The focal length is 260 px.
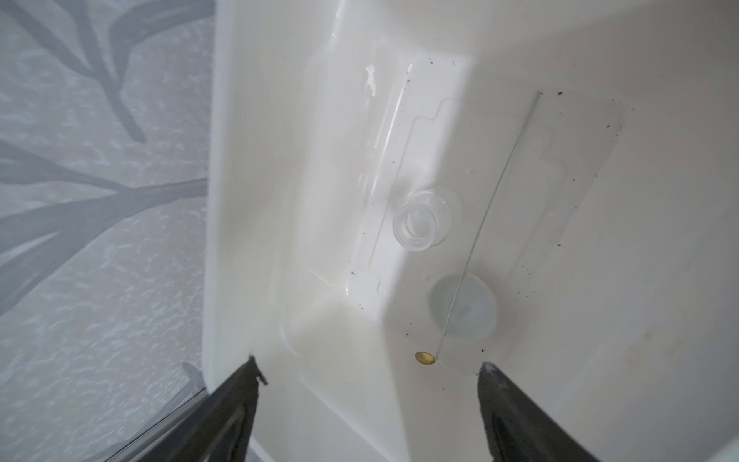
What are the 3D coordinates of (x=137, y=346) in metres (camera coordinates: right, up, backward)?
(-0.326, -0.154, -0.367)

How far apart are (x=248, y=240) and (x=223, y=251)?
0.71 inches

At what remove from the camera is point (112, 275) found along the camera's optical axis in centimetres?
31.2

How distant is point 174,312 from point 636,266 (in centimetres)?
55.1

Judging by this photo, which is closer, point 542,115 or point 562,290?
point 542,115

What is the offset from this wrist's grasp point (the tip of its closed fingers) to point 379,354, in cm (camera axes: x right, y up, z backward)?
(1.4, -7.8, -19.5)

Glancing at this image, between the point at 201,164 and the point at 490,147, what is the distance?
14.09 inches

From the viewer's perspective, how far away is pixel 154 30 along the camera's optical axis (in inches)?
10.46

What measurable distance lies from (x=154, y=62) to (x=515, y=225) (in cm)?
39.7

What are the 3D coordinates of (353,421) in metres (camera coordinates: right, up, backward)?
(-0.012, -0.154, -0.223)

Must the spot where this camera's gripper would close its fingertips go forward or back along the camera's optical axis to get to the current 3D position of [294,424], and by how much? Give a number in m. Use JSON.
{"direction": "forward", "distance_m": 0.116}

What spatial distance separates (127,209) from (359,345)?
0.307 meters

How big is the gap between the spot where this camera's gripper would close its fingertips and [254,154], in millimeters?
139

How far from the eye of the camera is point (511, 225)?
0.771ft

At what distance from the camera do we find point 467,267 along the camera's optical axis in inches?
10.33

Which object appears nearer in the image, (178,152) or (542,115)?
(542,115)

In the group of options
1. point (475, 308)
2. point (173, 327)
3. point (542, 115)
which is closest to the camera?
point (542, 115)

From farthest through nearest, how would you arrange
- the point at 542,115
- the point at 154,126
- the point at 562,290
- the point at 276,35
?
the point at 154,126, the point at 562,290, the point at 542,115, the point at 276,35

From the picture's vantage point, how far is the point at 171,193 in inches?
13.17

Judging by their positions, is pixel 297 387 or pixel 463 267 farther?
pixel 463 267

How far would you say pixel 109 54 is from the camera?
246 millimetres

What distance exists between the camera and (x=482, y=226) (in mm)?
247

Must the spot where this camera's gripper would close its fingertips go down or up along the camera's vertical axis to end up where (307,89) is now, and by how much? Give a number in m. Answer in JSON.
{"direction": "up", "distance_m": 0.140}

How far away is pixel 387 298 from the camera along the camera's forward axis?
1.041 ft

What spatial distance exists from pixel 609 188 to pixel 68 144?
0.474 metres

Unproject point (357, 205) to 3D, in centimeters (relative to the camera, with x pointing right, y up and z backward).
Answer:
(-1.2, 2.6, -29.8)

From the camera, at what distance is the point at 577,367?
0.771ft
